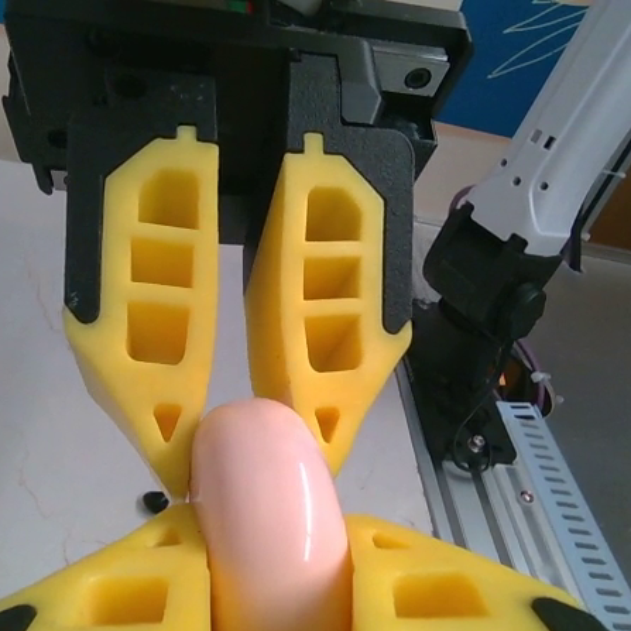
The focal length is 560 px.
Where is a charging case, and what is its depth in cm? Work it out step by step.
Location: (267, 521)
Endpoints: (208, 550), (345, 530)
Size in the image = sqrt((345 - 208)^2 + (550 - 530)^2) = 138 px
Physical size ≈ 1.8 cm
Distance from the camera = focal length * physical size / size in the image = 560 * 1.8 / 138 = 7.3 cm
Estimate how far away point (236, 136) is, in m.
0.126
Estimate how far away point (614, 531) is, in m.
0.405
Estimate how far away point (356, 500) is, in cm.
37.4
